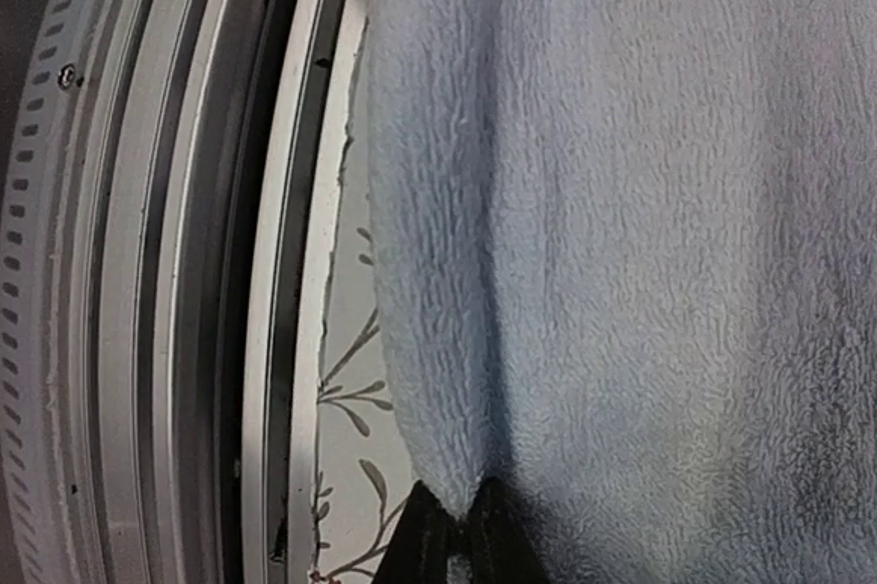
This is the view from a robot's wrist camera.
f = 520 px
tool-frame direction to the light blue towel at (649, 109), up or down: Up.
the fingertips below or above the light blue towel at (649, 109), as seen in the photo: Below.
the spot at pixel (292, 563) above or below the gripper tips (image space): Below.
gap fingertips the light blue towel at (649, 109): 3.3 inches.
